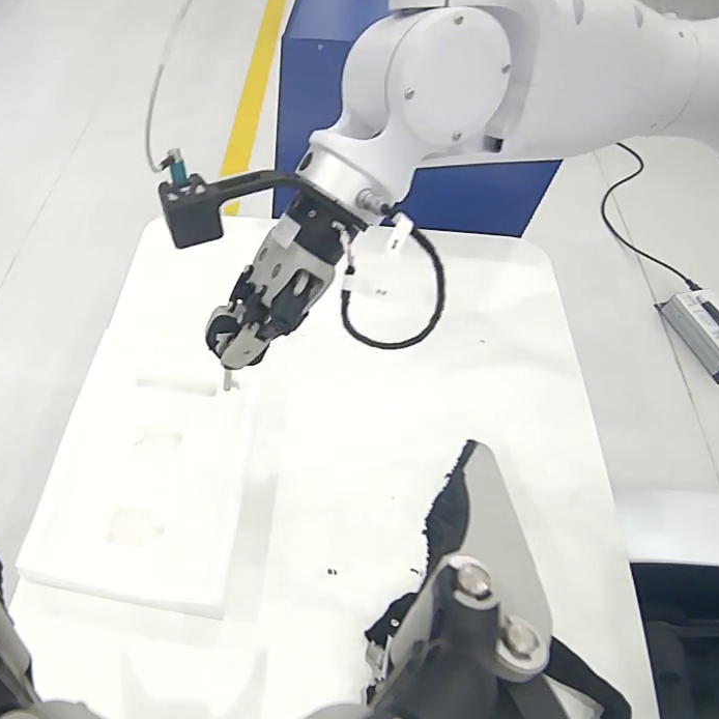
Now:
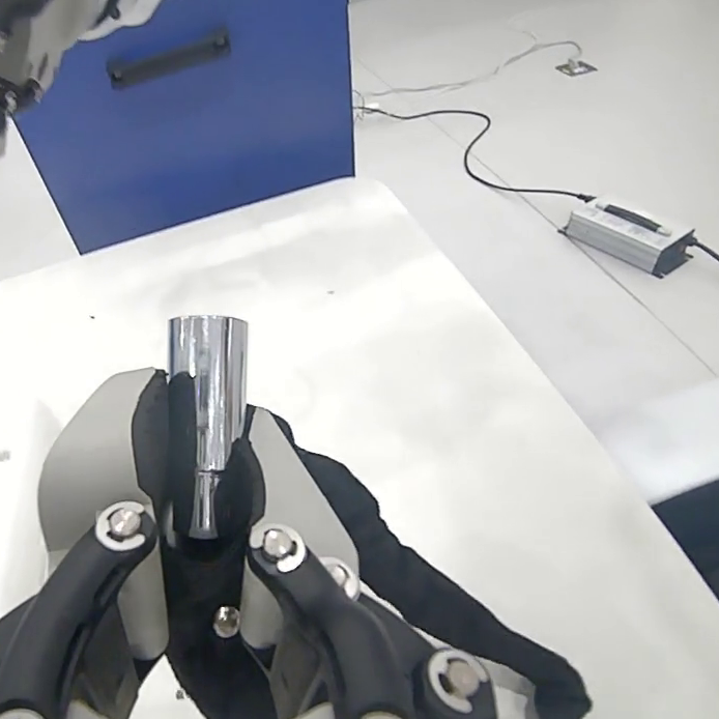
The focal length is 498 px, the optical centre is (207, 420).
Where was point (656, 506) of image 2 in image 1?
[633, 564]
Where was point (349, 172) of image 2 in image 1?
[521, 233]
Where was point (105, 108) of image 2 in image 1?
hidden
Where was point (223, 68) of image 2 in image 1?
hidden
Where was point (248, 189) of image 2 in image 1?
[437, 211]
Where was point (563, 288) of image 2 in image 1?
[635, 359]
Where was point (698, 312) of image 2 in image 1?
out of view
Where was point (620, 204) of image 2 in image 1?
[717, 304]
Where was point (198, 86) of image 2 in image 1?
hidden
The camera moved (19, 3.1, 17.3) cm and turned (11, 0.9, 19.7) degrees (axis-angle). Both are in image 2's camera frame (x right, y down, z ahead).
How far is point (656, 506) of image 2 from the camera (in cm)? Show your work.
In image 1: (633, 564)
Lens distortion: too large to triangulate
Estimated depth ~ 51.6 cm
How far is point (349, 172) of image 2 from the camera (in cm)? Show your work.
In image 1: (521, 233)
Lens distortion: too large to triangulate
Estimated depth ~ 65.3 cm
